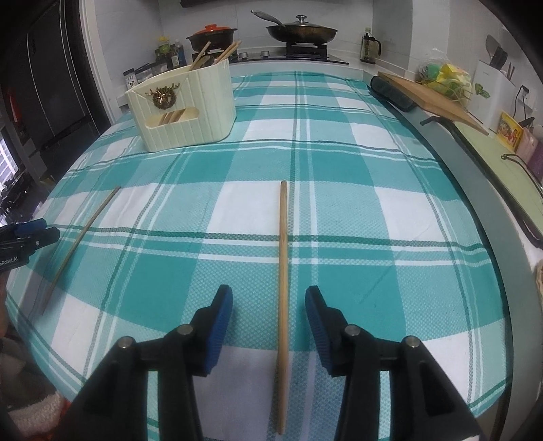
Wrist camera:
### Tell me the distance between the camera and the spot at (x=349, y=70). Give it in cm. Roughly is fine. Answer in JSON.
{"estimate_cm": 52}

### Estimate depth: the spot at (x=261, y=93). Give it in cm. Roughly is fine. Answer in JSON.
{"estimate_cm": 45}

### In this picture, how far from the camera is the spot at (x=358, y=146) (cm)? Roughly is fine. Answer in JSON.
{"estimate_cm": 27}

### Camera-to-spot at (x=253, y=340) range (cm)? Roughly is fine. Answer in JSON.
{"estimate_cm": 14}

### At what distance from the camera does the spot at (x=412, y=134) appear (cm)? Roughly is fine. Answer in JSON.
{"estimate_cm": 31}

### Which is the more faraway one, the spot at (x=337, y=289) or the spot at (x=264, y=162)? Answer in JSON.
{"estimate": "spot at (x=264, y=162)"}

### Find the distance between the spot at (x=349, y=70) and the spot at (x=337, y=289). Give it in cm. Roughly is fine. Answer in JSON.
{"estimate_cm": 75}

